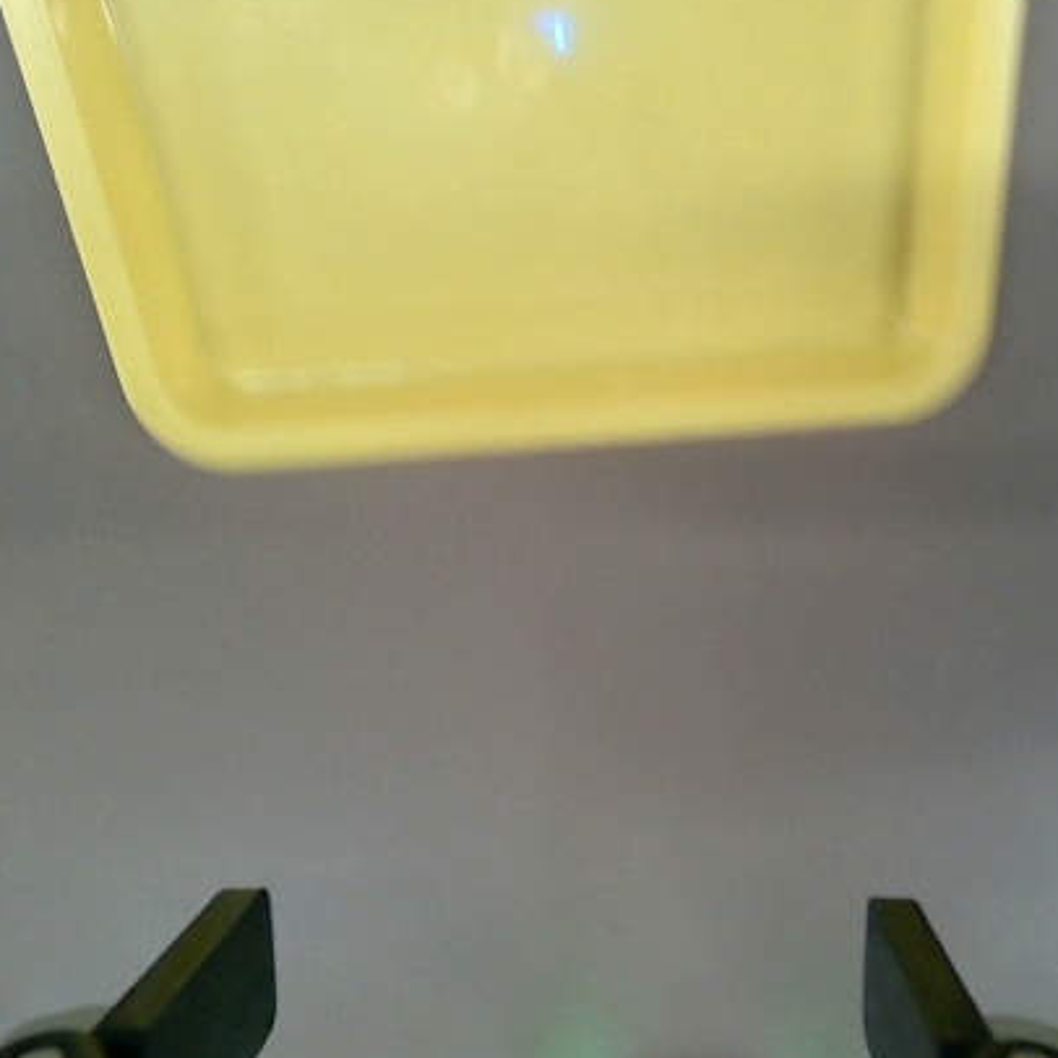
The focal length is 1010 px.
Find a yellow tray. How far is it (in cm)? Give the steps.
Position in the image: (509, 178)
Edge pixels: (61, 196), (1004, 196)
Apparent span = 1004 − 61 = 943 px
True span ≈ 33.5 cm
Depth = focal length × true span ÷ apparent span = 1010 × 33.5 ÷ 943 = 35.9 cm
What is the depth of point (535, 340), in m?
0.409
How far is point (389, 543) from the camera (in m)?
0.447
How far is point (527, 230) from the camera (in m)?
0.388
